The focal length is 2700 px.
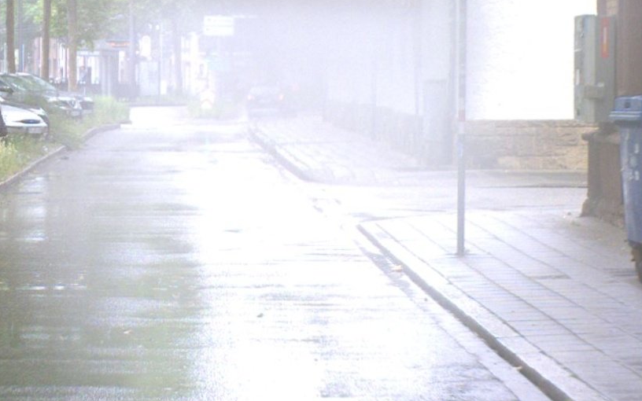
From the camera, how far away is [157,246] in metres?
22.6

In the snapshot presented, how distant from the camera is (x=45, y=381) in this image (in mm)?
13572

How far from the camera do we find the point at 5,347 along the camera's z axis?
15399 mm

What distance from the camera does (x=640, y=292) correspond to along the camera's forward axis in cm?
1861

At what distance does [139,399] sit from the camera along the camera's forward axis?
12.9 metres

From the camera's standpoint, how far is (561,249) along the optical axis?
75.5 feet

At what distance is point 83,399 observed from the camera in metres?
13.0

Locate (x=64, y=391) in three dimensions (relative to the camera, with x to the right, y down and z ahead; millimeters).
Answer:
(-1239, 921, 13056)

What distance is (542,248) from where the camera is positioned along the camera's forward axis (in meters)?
22.6

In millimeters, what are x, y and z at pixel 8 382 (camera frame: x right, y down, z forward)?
(-1603, 927, 13786)

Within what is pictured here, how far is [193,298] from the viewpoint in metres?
22.4
